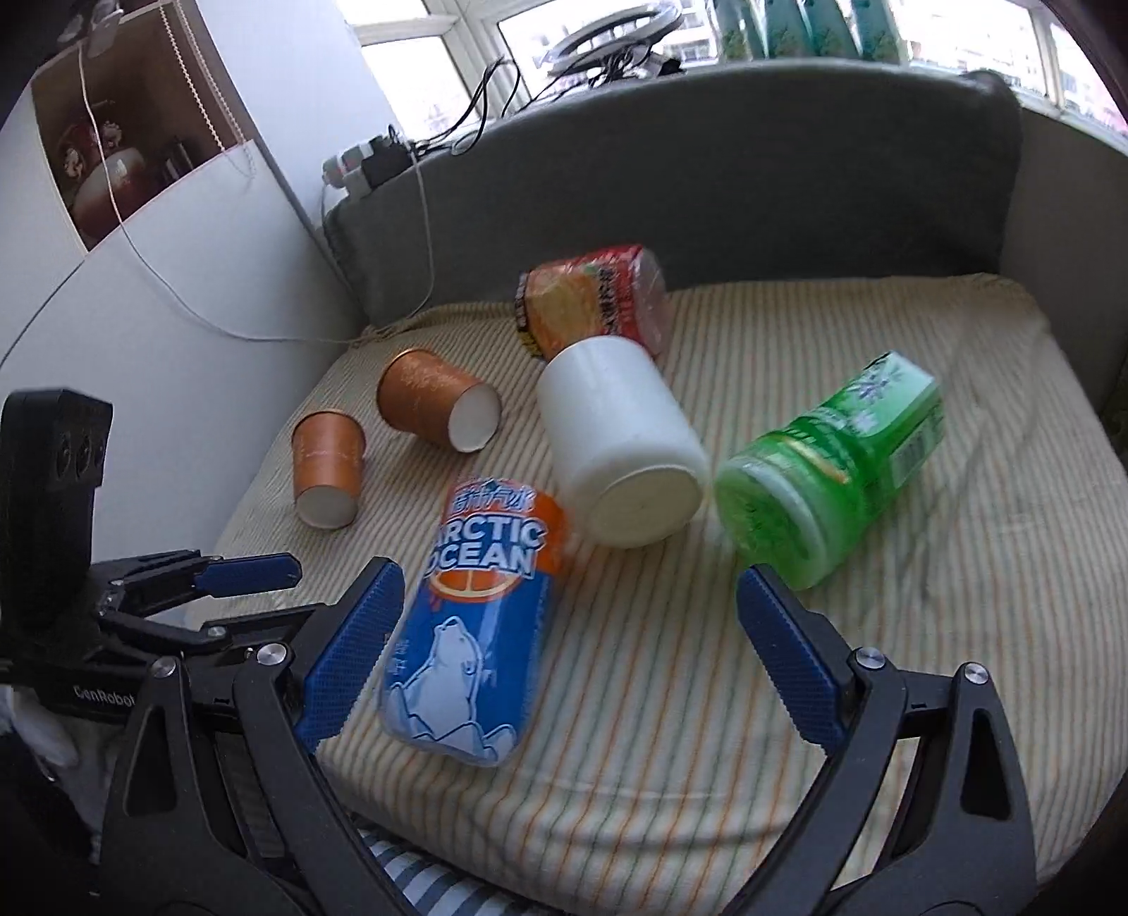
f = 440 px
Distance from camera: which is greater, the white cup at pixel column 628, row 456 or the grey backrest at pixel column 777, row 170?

the grey backrest

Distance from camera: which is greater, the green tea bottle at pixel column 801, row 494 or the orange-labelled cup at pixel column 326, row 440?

the orange-labelled cup

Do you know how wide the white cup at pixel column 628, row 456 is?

roughly 6.6 centimetres

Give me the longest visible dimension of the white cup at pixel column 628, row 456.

roughly 11.0 centimetres

